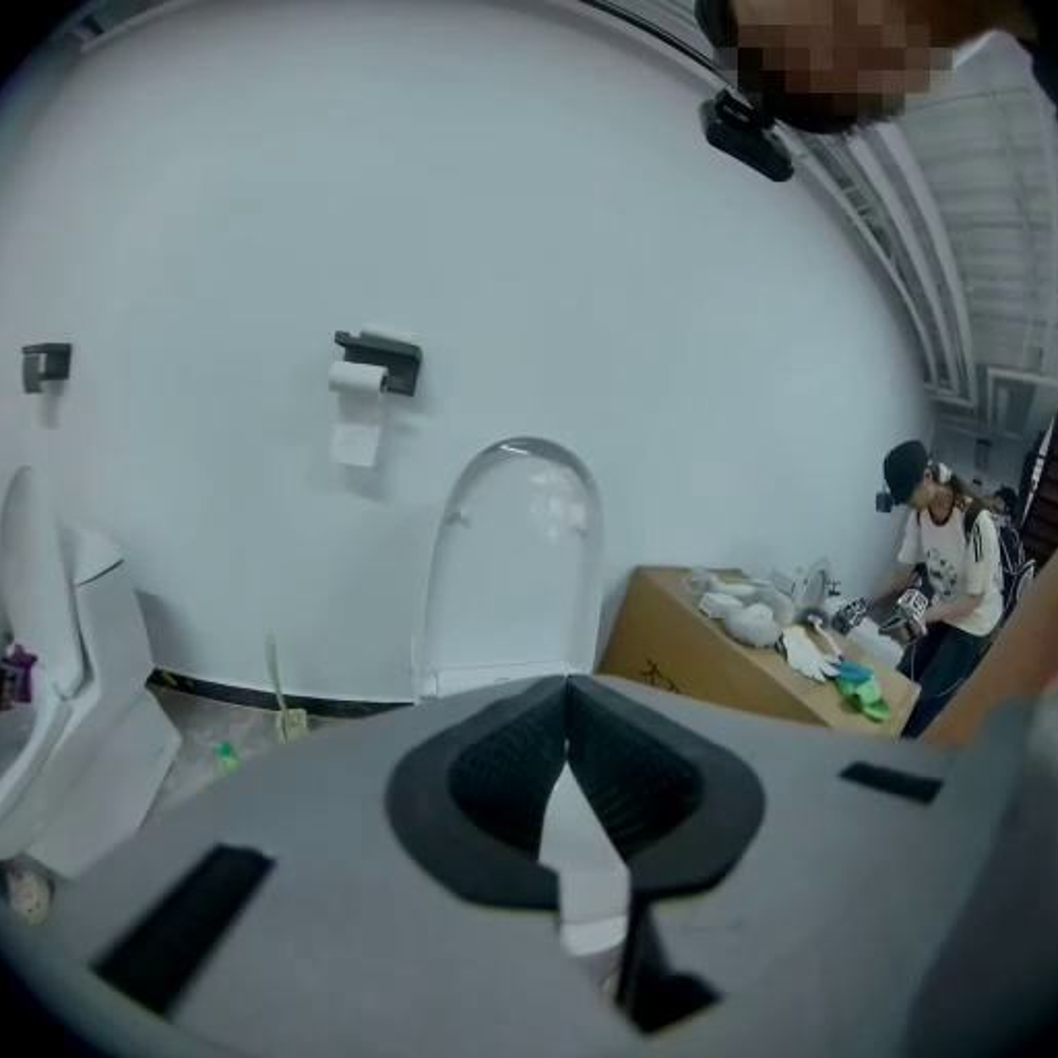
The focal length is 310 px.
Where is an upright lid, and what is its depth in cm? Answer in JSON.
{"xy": [513, 550], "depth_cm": 60.5}
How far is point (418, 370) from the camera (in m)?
0.592
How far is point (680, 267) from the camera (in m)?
0.708
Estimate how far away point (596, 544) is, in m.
0.668
